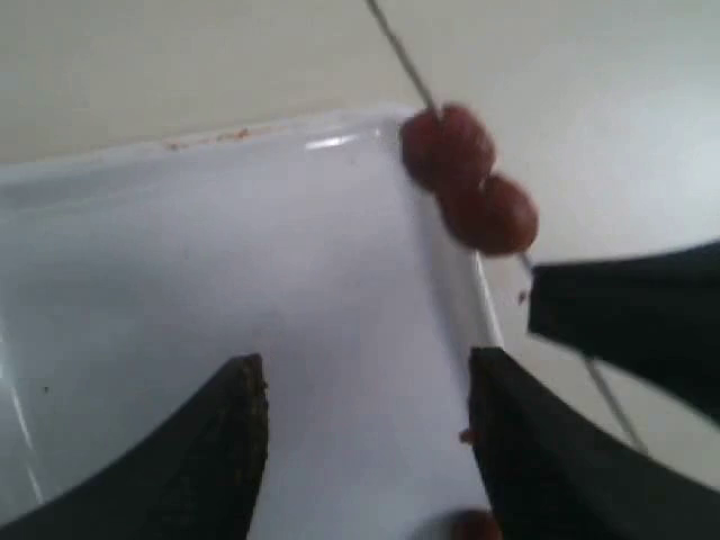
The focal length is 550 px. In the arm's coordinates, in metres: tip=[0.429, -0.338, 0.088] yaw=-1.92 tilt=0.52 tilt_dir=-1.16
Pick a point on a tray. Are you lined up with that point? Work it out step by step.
Tray: at (281, 241)
Going straight down, the gripper lands at: (258, 323)
Gap right in the picture ~ 0.009 m
Gap up in the picture ~ 0.032 m
Picture right, in the arm's axes = (cos(yaw), sin(yaw)) = (cos(-1.92), sin(-1.92)) = (-0.342, -0.940)
Picture up, in the arm's axes = (-sin(yaw), cos(yaw)) = (0.940, -0.342)
Move = gap right * picture right + gap up * picture up = 0.009 * (-0.342, -0.940) + 0.032 * (0.940, -0.342) = (0.027, -0.019) m
Target = tip + move = (0.429, -0.338) + (0.027, -0.019) = (0.456, -0.357) m
Length of the move = sqrt(0.027**2 + (-0.019)**2) = 0.033 m
Lined up (within 0.02 m)? 0.033 >= 0.02, so no
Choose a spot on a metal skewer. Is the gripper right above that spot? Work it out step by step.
Metal skewer: at (411, 70)
Going straight down, the gripper lands at: (258, 323)
Gap right in the picture ~ 0.070 m
Gap up in the picture ~ 0.109 m
Picture right, in the arm's axes = (cos(yaw), sin(yaw)) = (cos(-1.92), sin(-1.92)) = (-0.342, -0.940)
Picture up, in the arm's axes = (-sin(yaw), cos(yaw)) = (0.940, -0.342)
Move = gap right * picture right + gap up * picture up = 0.070 * (-0.342, -0.940) + 0.109 * (0.940, -0.342) = (0.079, -0.103) m
Target = tip + move = (0.429, -0.338) + (0.079, -0.103) = (0.508, -0.441) m
Length of the move = sqrt(0.079**2 + (-0.103)**2) = 0.130 m
Lined up (within 0.02 m)? 0.130 >= 0.02, so no
